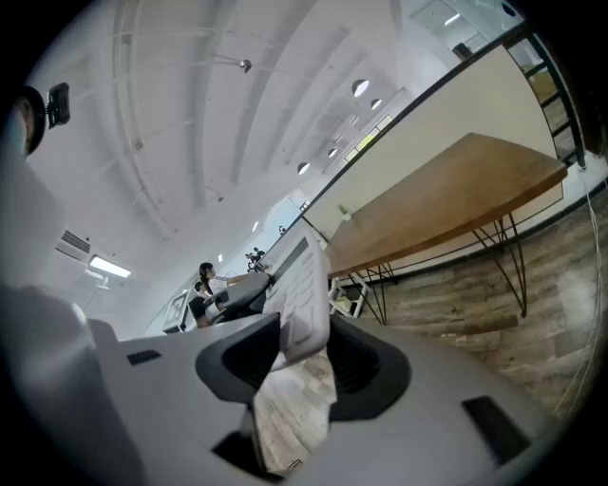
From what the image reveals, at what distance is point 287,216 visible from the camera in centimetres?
596.4

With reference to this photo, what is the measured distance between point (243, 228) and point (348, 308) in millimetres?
4761

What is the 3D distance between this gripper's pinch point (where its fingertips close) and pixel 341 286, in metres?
1.654

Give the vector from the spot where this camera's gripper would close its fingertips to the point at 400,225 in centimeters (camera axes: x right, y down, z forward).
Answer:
(33.0, -11.1, 32.5)

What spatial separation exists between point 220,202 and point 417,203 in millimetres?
5087

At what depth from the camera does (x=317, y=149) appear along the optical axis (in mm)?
5596

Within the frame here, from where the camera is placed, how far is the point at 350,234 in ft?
2.469

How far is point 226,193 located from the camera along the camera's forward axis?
428.4 cm

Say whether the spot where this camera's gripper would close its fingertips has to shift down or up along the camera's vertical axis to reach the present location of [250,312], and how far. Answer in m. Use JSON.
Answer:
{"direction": "down", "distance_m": 0.049}

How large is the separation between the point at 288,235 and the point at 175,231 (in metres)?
4.146

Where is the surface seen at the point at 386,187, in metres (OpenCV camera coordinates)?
(0.492, -0.335, 0.769)

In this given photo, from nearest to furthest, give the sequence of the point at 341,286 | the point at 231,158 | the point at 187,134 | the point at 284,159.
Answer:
1. the point at 341,286
2. the point at 187,134
3. the point at 231,158
4. the point at 284,159

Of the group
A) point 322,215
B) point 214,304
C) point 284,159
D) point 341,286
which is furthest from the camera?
point 284,159

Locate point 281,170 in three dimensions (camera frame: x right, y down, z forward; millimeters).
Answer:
(-918, -2874, 5298)

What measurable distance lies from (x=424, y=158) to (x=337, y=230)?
692 millimetres

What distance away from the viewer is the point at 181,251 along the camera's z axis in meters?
3.875

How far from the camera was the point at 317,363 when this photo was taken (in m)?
1.086

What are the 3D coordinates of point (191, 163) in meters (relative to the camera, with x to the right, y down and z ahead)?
(-2.587, -1.806, 2.522)

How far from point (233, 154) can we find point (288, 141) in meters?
2.068

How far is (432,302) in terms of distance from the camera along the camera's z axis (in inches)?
29.58

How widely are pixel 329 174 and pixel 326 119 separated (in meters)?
2.527

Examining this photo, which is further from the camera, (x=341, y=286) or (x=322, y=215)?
(x=341, y=286)

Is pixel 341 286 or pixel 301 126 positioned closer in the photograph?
pixel 341 286

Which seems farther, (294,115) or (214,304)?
(294,115)

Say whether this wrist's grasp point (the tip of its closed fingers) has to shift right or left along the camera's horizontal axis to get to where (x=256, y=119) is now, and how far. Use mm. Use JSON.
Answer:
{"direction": "left", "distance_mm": 1230}

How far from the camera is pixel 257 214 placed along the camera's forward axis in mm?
5129

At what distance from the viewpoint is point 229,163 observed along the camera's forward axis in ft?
11.548
